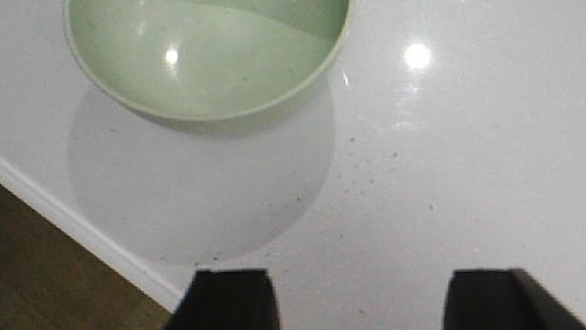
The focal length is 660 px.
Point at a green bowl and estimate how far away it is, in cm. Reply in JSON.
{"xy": [207, 7], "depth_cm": 36.0}
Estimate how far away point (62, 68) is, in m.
0.36
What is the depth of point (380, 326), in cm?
30.7
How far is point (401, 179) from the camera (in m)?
0.34
